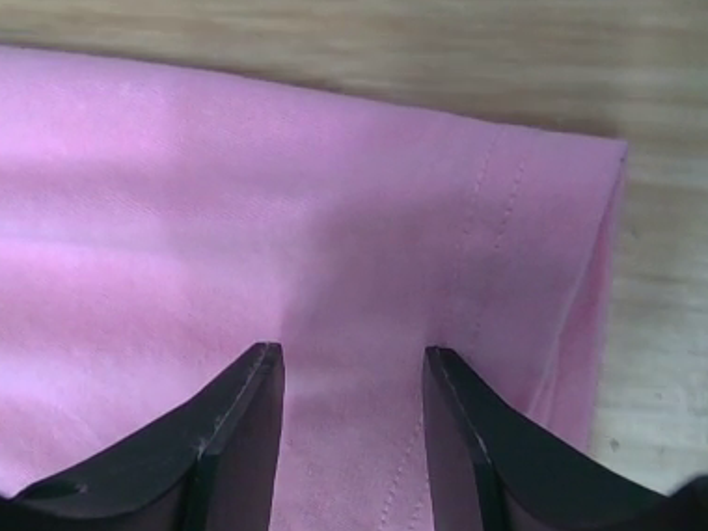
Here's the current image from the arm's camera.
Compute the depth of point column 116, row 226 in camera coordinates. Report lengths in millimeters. The distance between the lens and point column 116, row 226 is 165 mm.
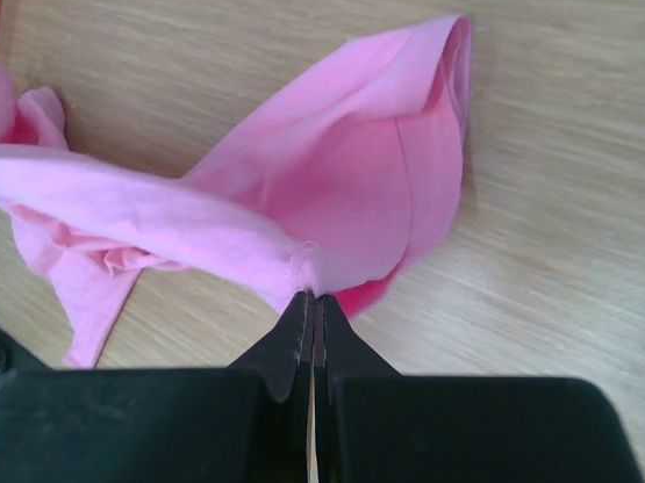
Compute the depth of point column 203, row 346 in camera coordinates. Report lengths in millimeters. The distance between the lens and point column 203, row 346 is 432 mm.
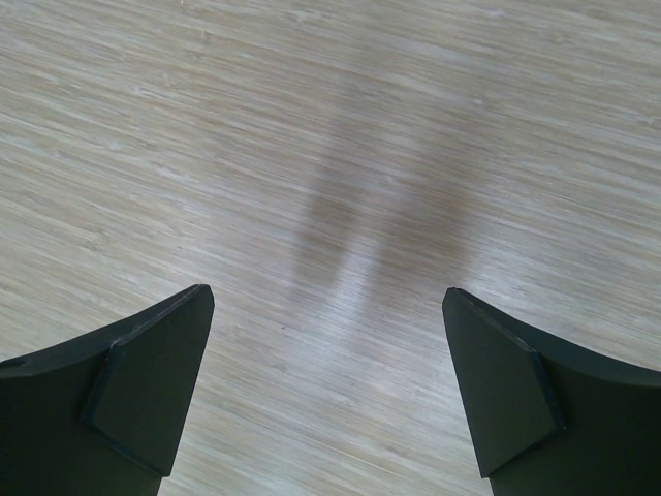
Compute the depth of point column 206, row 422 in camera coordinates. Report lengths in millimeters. The distance between the lens and point column 206, row 422 is 258 mm.
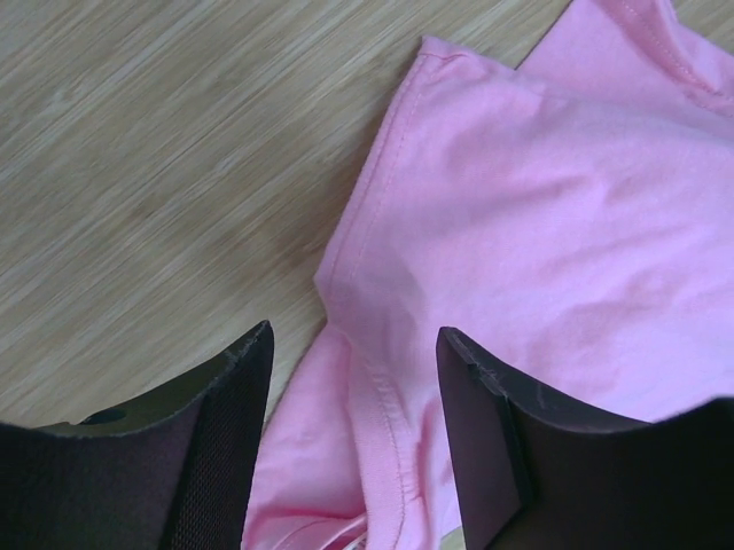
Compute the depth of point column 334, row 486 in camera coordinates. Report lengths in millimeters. The distance between the lens and point column 334, row 486 is 211 mm.
